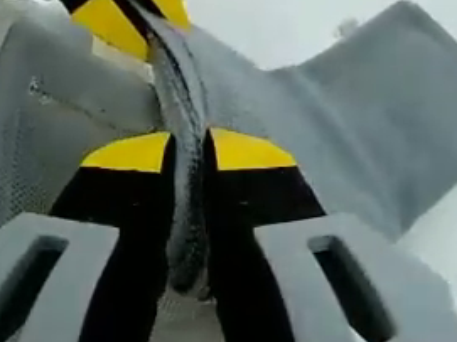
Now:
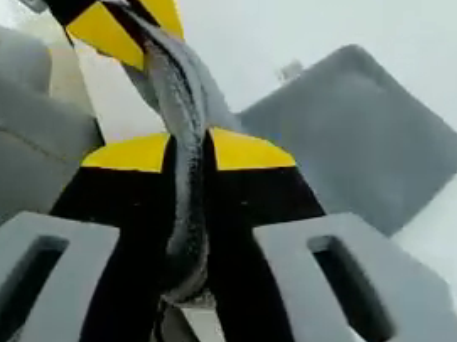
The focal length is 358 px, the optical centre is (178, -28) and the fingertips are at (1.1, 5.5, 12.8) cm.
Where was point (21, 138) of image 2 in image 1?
[77, 107]
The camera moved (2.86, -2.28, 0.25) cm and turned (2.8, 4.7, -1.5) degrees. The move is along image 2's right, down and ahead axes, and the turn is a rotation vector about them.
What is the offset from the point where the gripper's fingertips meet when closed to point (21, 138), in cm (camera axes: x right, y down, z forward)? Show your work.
Same point in image 1: (77, 107)
Lens distortion: too large to triangulate
Depth by eye ≈ 27.6 cm
Right of the camera ≈ -14.3 cm
Down from the camera ≈ 15.2 cm
From the fingertips = (right, down, depth) - fingertips = (-14.3, 15.2, 27.6) - (1.1, 5.5, 12.8) = (-15.4, 9.7, 14.8) cm
Between the fingers? no
